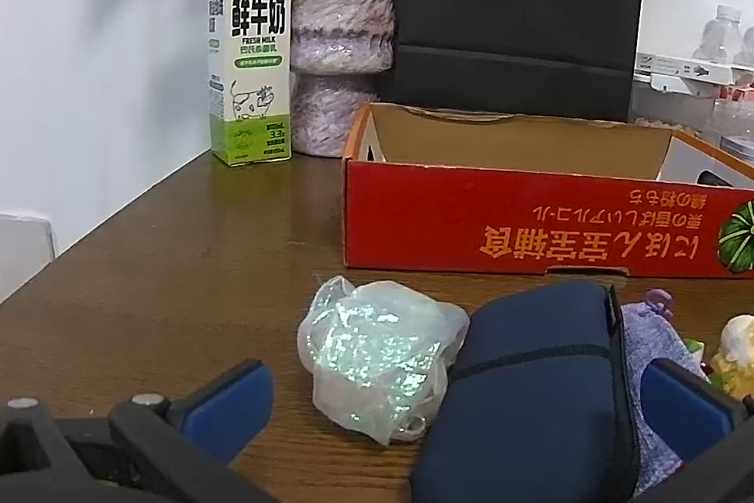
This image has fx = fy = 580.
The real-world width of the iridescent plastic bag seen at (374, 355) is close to 6.2cm.
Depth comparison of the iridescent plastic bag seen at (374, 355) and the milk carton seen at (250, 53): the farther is the milk carton.
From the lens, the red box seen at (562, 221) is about 36.9cm away.
